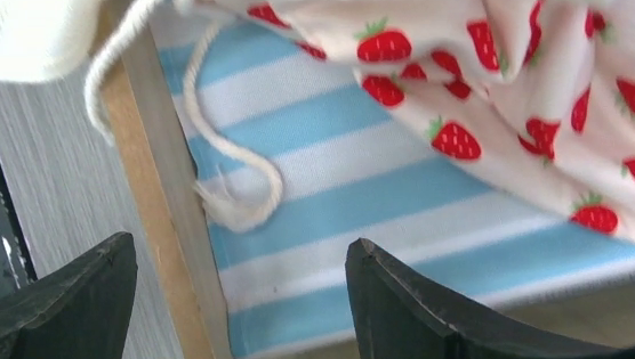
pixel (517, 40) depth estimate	143 mm
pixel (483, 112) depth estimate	186 mm
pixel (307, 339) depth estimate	200 mm
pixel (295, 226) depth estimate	207 mm
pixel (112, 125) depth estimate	169 mm
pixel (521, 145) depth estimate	186 mm
